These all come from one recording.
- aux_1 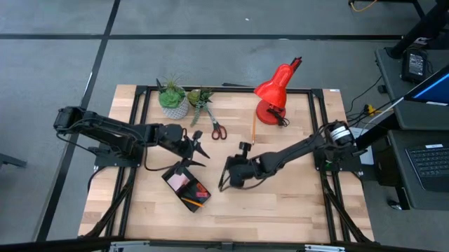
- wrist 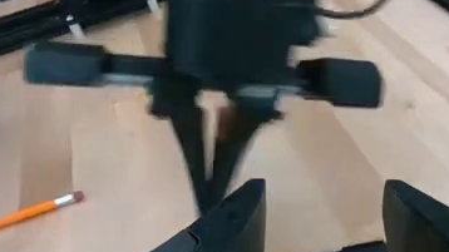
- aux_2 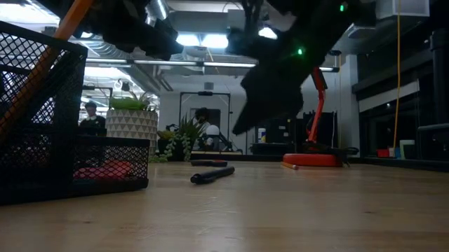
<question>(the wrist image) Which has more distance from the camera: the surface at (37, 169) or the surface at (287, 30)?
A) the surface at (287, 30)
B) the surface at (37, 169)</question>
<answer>B) the surface at (37, 169)</answer>
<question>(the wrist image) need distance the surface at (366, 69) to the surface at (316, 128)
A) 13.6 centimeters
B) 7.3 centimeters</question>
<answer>A) 13.6 centimeters</answer>
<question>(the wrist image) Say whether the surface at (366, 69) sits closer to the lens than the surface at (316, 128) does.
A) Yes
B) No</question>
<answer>A) Yes</answer>
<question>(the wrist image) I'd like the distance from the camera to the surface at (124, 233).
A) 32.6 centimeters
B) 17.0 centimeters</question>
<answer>A) 32.6 centimeters</answer>
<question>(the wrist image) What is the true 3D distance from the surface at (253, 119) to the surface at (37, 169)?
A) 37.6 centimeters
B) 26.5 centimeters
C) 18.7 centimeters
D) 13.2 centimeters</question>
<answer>B) 26.5 centimeters</answer>
